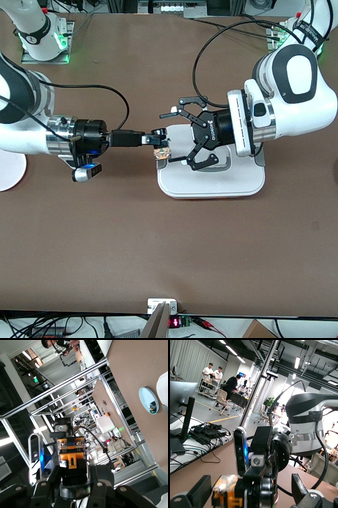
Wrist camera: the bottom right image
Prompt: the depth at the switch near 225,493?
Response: 166 millimetres

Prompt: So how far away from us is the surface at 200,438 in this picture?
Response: 1130 millimetres

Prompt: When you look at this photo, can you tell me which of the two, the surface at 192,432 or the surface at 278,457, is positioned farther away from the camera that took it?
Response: the surface at 192,432

